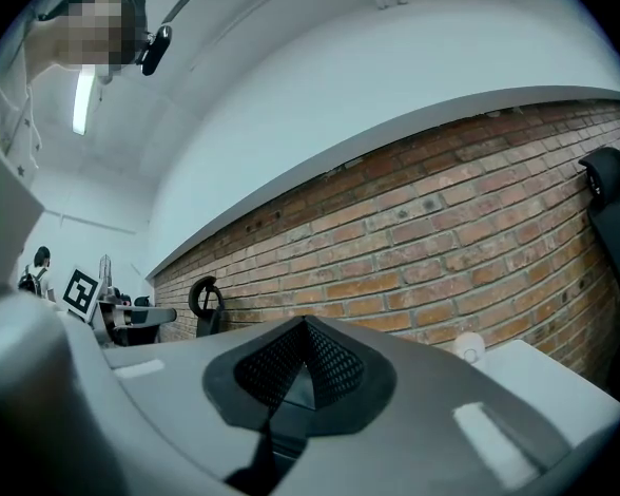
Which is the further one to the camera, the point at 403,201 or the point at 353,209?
the point at 353,209

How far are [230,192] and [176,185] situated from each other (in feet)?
3.73

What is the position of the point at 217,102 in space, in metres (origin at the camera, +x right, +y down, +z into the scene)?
(-0.990, -1.535, 1.161)

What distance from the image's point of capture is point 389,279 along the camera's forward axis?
0.42 meters

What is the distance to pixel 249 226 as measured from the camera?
29.40 inches

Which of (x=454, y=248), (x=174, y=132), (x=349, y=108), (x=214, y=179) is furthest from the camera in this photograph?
(x=174, y=132)

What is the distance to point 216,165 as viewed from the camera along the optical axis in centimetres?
78.6

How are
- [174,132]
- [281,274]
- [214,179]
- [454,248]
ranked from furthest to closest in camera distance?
1. [174,132]
2. [214,179]
3. [281,274]
4. [454,248]

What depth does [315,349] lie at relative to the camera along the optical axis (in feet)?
0.31

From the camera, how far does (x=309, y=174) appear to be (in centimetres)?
52.5

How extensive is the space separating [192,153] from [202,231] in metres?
1.02

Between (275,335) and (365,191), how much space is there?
51.0cm

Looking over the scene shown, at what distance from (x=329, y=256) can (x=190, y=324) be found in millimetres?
1199

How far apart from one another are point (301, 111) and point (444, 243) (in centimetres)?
68.8

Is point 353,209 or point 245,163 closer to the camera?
point 353,209

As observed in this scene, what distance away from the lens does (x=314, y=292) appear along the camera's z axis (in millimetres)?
531

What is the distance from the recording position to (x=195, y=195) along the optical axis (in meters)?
0.87

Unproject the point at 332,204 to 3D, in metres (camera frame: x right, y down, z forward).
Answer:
(0.080, -0.154, 0.541)

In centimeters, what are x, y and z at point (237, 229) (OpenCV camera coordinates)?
(-38.3, -9.5, 79.4)

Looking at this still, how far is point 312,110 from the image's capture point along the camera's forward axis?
0.48 metres

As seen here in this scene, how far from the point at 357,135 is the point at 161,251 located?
5.593 ft

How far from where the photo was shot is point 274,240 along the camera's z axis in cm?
65.2
